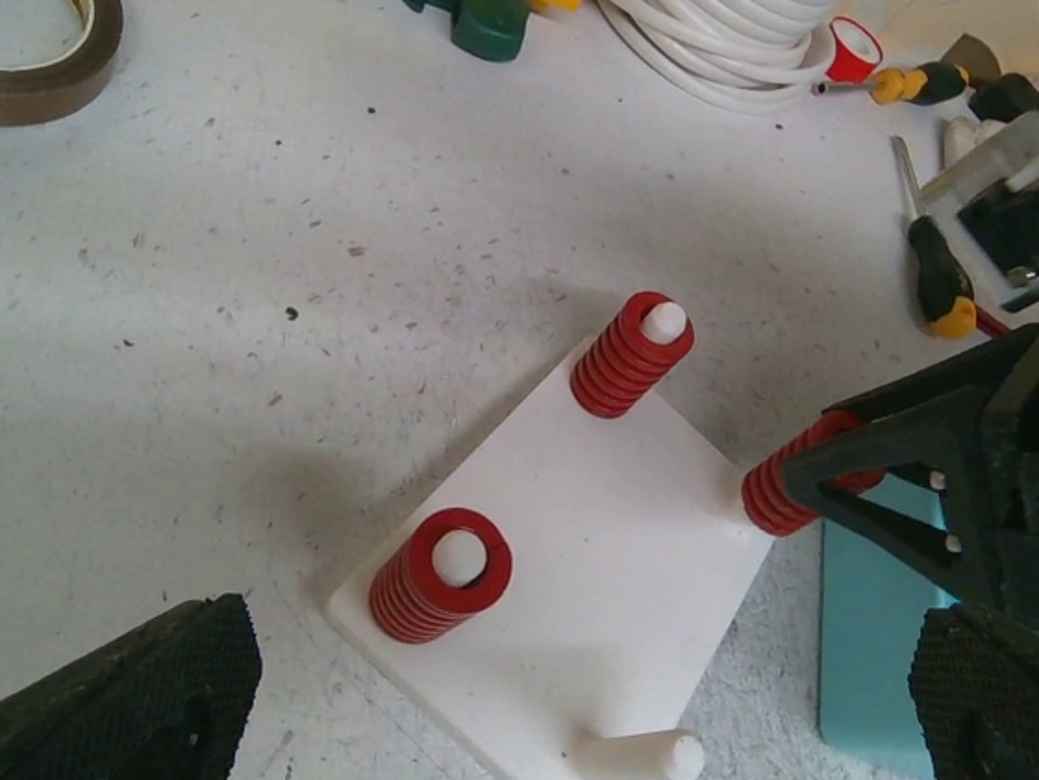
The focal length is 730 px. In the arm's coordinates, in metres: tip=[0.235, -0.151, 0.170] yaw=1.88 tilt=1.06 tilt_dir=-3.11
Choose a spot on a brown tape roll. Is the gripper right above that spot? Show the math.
Brown tape roll: at (23, 95)
Going straight down, the gripper lands at: (366, 751)
Error right in the image ≈ -0.156 m
Error up in the image ≈ 0.198 m
Image right, in the arm's axes = (cos(yaw), sin(yaw)) = (cos(1.88), sin(1.88)) = (-0.304, 0.953)
Image up, in the arm's axes = (-sin(yaw), cos(yaw)) = (-0.953, -0.304)
Move = error right × image right + error up × image up = -0.156 × (-0.304, 0.953) + 0.198 × (-0.953, -0.304) = (-0.141, -0.209) m
New position = tip + move = (0.235, -0.151) + (-0.141, -0.209) = (0.094, -0.360) m
Length of the move = √((-0.141)² + (-0.209)²) = 0.252 m
Lined up (within 0.02 m)? 0.252 ≥ 0.02, so no
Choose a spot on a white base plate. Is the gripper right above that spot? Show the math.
White base plate: at (632, 538)
Going straight down, the gripper lands at: (366, 751)
Error right in the image ≈ 0.089 m
Error up in the image ≈ 0.080 m
Image right, in the arm's axes = (cos(yaw), sin(yaw)) = (cos(1.88), sin(1.88)) = (-0.304, 0.953)
Image up, in the arm's axes = (-sin(yaw), cos(yaw)) = (-0.953, -0.304)
Move = error right × image right + error up × image up = 0.089 × (-0.304, 0.953) + 0.080 × (-0.953, -0.304) = (-0.103, 0.060) m
New position = tip + move = (0.235, -0.151) + (-0.103, 0.060) = (0.132, -0.091) m
Length of the move = √((-0.103)² + 0.060²) = 0.119 m
Lined up (within 0.02 m)? 0.119 ≥ 0.02, so no
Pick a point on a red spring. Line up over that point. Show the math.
Red spring: at (623, 364)
Going straight down, the gripper lands at: (366, 751)
Error right in the image ≈ 0.065 m
Error up in the image ≈ 0.130 m
Image right, in the arm's axes = (cos(yaw), sin(yaw)) = (cos(1.88), sin(1.88)) = (-0.304, 0.953)
Image up, in the arm's axes = (-sin(yaw), cos(yaw)) = (-0.953, -0.304)
Move = error right × image right + error up × image up = 0.065 × (-0.304, 0.953) + 0.130 × (-0.953, -0.304) = (-0.144, 0.022) m
New position = tip + move = (0.235, -0.151) + (-0.144, 0.022) = (0.091, -0.129) m
Length of the move = √((-0.144)² + 0.022²) = 0.146 m
Lined up already (within 0.02 m)? 0.146 ≥ 0.02, so no
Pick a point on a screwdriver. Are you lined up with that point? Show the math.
Screwdriver: at (943, 284)
Going straight down, the gripper lands at: (366, 751)
Error right in the image ≈ 0.312 m
Error up in the image ≈ 0.277 m
Image right, in the arm's axes = (cos(yaw), sin(yaw)) = (cos(1.88), sin(1.88)) = (-0.304, 0.953)
Image up, in the arm's axes = (-sin(yaw), cos(yaw)) = (-0.953, -0.304)
Move = error right × image right + error up × image up = 0.312 × (-0.304, 0.953) + 0.277 × (-0.953, -0.304) = (-0.359, 0.213) m
New position = tip + move = (0.235, -0.151) + (-0.359, 0.213) = (-0.124, 0.062) m
Length of the move = √((-0.359)² + 0.213²) = 0.417 m
Lined up (within 0.02 m)? 0.417 ≥ 0.02, so no
